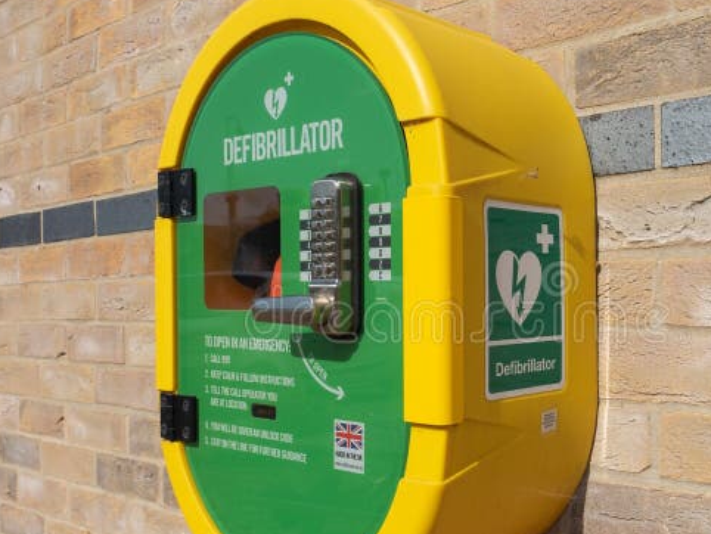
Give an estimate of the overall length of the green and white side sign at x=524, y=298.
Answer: 15.2 cm
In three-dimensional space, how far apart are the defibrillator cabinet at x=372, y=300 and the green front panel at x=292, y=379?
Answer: 12.1 cm
